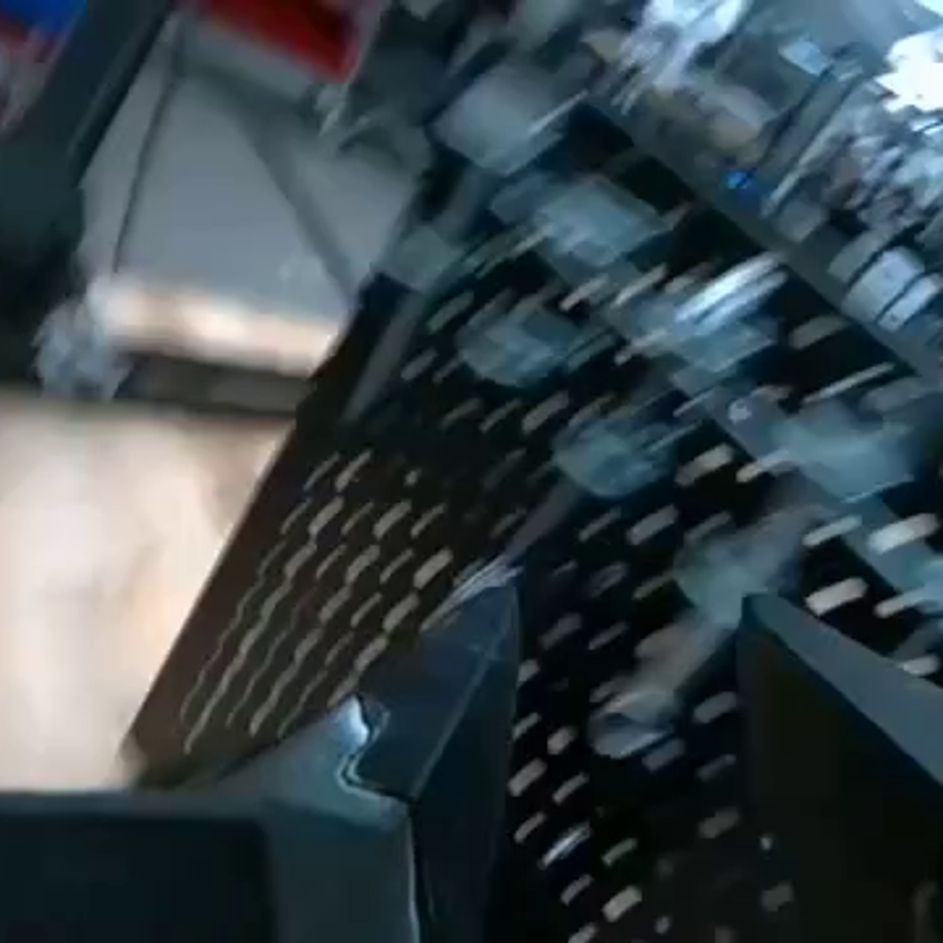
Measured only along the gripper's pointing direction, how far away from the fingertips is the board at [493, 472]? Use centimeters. 14.1 centimeters
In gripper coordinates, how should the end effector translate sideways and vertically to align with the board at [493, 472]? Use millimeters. 28 millimeters left / 32 millimeters down
